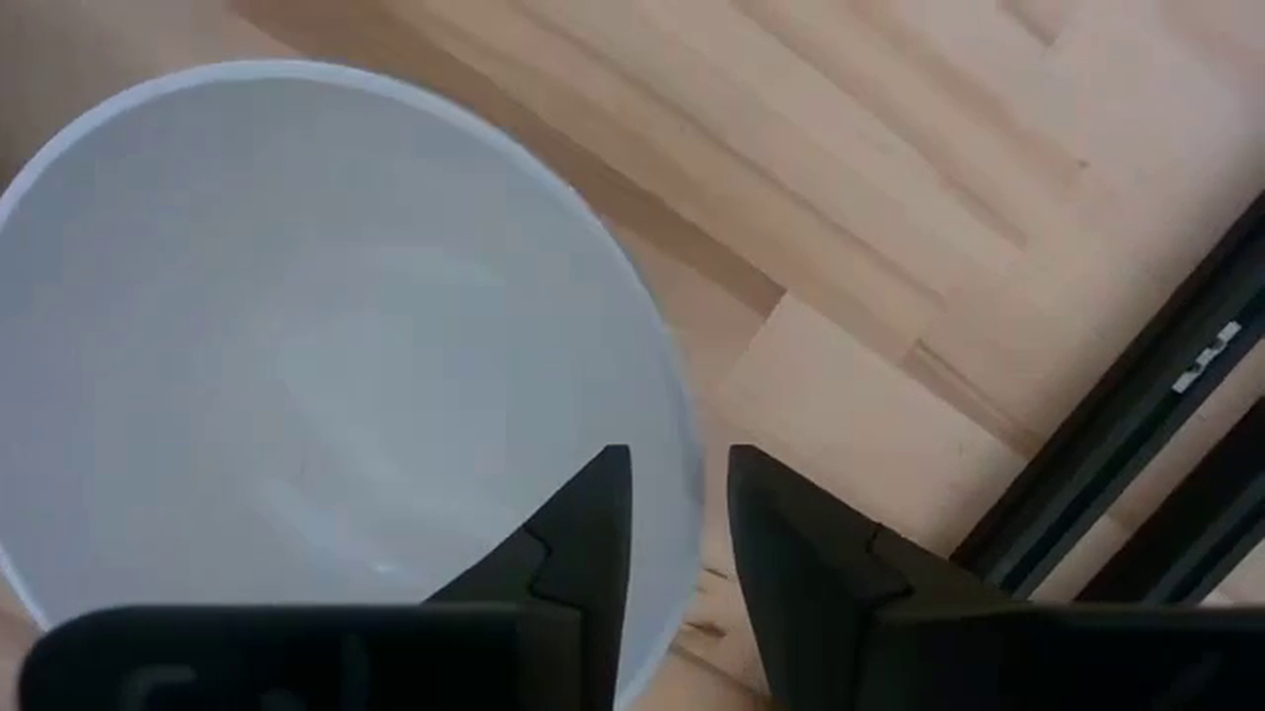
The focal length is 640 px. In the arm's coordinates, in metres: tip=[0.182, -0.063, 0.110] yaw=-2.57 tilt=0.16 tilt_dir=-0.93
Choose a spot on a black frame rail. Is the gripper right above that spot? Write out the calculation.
Black frame rail: pixel (1145, 413)
Going straight down, the gripper lands at: (662, 339)
Error right in the image ≈ 0.173 m
Error up in the image ≈ -0.025 m
Image right, in the arm's axes = (cos(yaw), sin(yaw)) = (cos(-2.57), sin(-2.57)) = (-0.841, -0.541)
Image up, in the arm's axes = (-sin(yaw), cos(yaw)) = (0.541, -0.841)
Move = error right × image right + error up × image up = 0.173 × (-0.841, -0.541) + (-0.025) × (0.541, -0.841) = (-0.159, -0.073) m
Target = tip + move = (0.182, -0.063) + (-0.159, -0.073) = (0.023, -0.136) m
Distance to move = √((-0.159)² + (-0.073)²) = 0.175 m
Lined up (within 0.02 m)? 0.175 ≥ 0.02, so no
